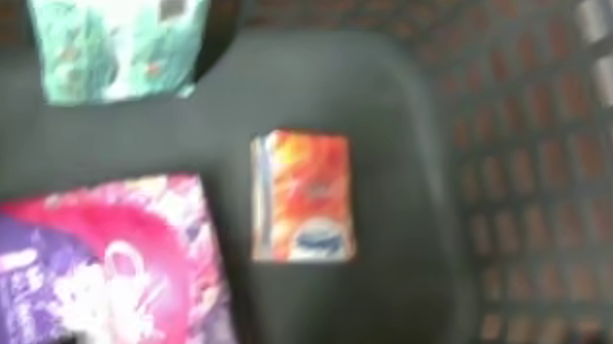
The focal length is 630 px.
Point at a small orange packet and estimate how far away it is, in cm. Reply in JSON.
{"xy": [297, 195], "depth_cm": 35.5}
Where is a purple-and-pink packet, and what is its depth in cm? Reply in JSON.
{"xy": [90, 315], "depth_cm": 26.3}
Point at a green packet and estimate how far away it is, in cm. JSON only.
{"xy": [121, 10], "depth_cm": 25.9}
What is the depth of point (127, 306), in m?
0.27
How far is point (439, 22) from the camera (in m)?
0.40
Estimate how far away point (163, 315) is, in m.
0.28
